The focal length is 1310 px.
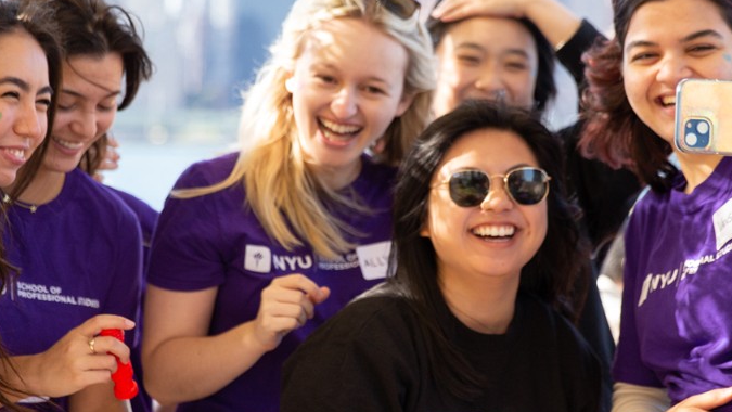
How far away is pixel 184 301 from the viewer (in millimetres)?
2587

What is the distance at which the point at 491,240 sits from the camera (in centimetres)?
233

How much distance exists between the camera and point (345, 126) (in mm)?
2658

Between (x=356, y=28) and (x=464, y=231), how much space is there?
0.57 meters

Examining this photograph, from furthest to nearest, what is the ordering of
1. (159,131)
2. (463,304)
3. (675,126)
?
(159,131) → (463,304) → (675,126)

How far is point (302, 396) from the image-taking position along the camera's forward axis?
7.42 feet

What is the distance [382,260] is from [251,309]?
0.29 meters

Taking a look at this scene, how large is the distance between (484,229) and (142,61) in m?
0.99

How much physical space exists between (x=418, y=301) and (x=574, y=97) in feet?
4.05

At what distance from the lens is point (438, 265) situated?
242 cm

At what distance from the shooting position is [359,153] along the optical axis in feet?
8.96

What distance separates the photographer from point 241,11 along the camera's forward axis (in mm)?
67361

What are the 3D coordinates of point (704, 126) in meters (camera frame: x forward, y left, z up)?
(1.90, -0.49, 0.12)

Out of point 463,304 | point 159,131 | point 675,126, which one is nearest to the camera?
point 675,126

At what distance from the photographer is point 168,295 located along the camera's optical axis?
2591mm

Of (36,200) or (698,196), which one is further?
(36,200)

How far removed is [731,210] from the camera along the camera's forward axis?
82.1 inches

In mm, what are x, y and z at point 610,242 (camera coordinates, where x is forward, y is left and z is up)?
(3299, -613, -91)

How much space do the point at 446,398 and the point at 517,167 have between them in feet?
1.43

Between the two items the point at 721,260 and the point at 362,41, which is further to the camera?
the point at 362,41

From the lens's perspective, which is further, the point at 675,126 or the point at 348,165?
the point at 348,165

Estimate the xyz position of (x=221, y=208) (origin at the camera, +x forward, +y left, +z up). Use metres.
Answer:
(2.63, 0.29, -0.01)

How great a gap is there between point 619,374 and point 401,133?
0.81 m
